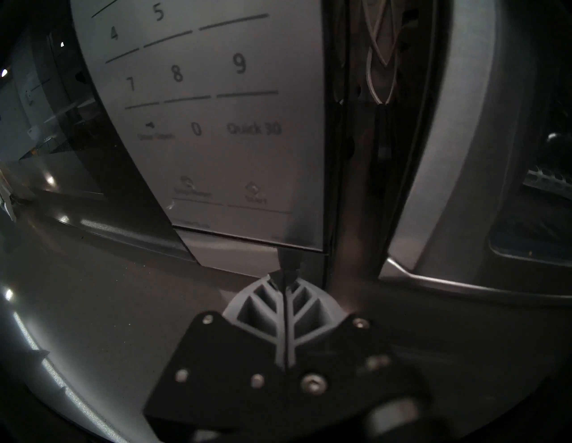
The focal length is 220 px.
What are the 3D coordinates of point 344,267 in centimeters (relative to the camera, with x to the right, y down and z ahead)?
(4.4, 3.6, 15.2)

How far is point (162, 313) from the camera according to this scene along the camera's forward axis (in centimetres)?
14.1

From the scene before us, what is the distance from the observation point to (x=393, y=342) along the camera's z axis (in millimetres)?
114

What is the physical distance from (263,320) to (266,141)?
7.1cm

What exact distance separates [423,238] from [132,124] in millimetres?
116

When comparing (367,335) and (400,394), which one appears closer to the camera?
(400,394)

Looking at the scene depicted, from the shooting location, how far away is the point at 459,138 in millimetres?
50

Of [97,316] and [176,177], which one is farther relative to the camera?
[97,316]

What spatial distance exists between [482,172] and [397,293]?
10.5 cm

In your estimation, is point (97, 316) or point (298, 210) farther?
point (97, 316)

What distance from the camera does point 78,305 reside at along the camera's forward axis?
5.82 inches

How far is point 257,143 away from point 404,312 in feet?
0.426

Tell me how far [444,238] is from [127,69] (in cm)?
12.0

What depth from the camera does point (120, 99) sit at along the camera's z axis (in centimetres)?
6.7

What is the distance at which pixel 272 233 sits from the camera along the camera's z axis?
0.317 feet

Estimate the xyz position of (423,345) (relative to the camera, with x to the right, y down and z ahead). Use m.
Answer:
(0.080, 0.074, 0.109)

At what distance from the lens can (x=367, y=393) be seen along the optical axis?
0.046m

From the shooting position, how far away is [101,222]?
0.217 meters

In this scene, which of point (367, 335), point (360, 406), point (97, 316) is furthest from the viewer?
point (97, 316)

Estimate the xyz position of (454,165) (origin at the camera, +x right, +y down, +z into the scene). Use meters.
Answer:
(0.048, -0.014, 0.054)

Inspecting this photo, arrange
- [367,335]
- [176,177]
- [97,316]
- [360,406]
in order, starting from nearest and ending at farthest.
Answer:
[360,406]
[367,335]
[176,177]
[97,316]

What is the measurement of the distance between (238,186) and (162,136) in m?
0.033

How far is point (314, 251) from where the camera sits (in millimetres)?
98
